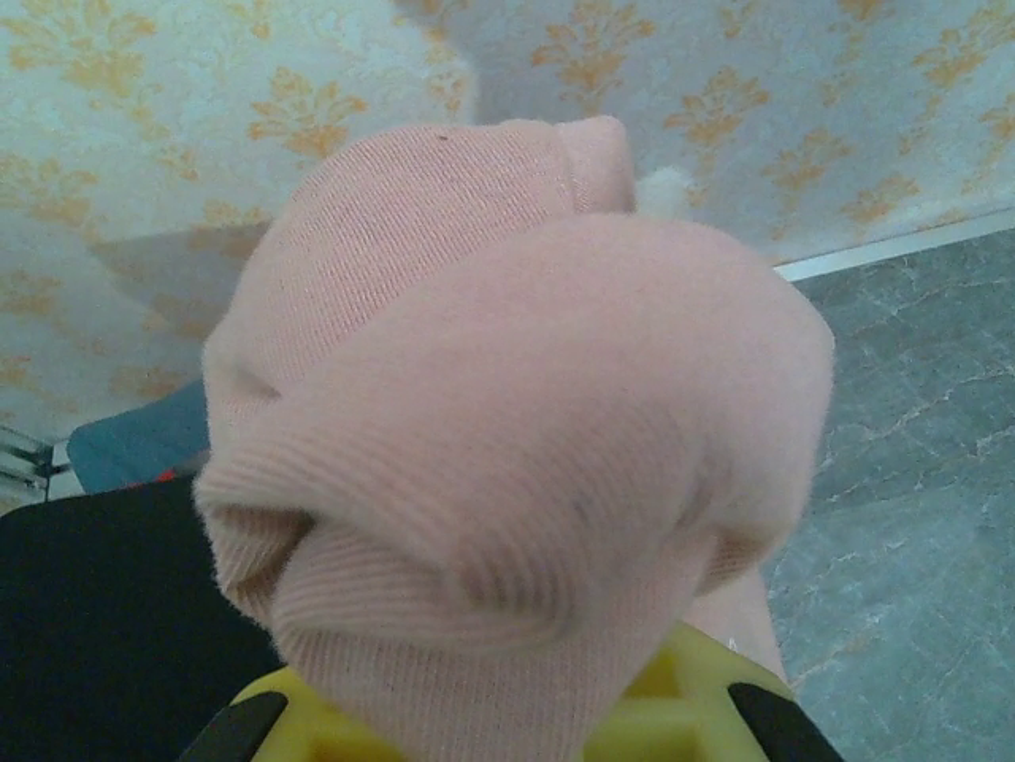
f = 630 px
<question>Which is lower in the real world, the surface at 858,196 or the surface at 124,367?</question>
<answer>surface at 858,196</answer>
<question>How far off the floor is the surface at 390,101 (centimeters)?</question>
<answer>22.6</answer>
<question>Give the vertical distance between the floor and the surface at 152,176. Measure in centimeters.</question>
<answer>22.1</answer>
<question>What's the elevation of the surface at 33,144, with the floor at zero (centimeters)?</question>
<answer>25.5</answer>
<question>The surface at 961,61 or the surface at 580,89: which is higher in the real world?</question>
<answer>surface at 580,89</answer>
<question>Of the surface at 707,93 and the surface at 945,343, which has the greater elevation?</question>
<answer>surface at 707,93</answer>
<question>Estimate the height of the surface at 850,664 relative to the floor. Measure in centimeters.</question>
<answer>0.0</answer>
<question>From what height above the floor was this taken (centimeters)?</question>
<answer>43.3</answer>
